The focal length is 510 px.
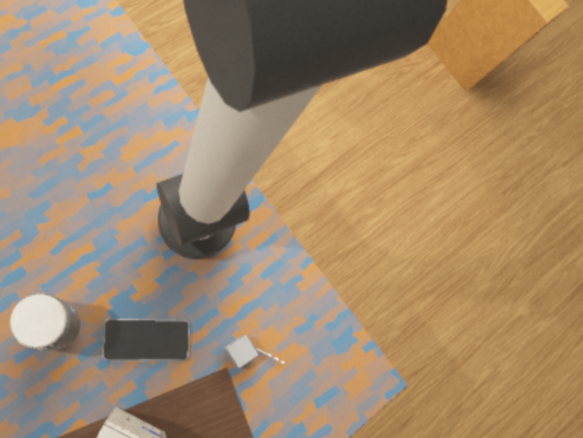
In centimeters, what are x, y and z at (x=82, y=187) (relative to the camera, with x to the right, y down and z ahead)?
(-38.4, -5.7, 90.4)

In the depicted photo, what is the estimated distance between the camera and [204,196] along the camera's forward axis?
63.2 centimetres

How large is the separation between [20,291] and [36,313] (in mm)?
159

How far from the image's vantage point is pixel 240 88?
0.953 ft

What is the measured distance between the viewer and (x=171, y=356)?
2.833ft

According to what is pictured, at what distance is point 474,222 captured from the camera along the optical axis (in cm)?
215.8

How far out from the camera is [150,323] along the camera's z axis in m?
0.868

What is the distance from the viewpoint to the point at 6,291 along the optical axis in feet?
2.710

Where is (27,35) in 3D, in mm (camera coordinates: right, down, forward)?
(-507, -352, 949)

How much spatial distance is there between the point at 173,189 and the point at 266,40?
53.7 cm

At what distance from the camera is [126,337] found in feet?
2.795

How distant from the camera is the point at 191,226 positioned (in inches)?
30.22

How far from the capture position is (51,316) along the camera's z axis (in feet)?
2.331

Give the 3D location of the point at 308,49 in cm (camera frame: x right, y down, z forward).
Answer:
(0.8, -8.7, 27.0)
